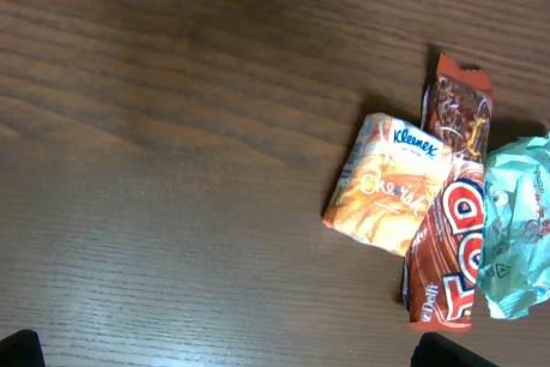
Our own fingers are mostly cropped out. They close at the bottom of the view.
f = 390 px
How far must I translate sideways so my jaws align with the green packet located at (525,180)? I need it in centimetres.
To line the gripper up with the green packet located at (525,180), it needs to move 18.4 centimetres right.
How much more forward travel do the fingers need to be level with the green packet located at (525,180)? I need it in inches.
The approach depth from the fingertips to the green packet located at (525,180) is about 6.0 inches.
